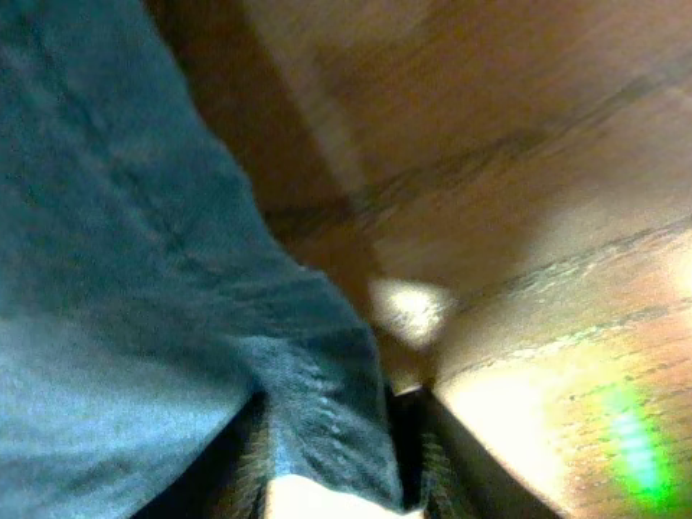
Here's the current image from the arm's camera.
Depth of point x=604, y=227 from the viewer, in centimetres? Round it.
approximately 6 cm
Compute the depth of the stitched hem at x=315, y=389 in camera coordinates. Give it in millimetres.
approximately 84 mm
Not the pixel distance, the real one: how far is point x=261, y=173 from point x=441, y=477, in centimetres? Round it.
approximately 5 cm
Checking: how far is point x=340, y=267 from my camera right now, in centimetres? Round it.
approximately 7 cm
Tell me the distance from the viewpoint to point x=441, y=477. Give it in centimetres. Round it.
approximately 7 cm
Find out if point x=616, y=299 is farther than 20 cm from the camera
no
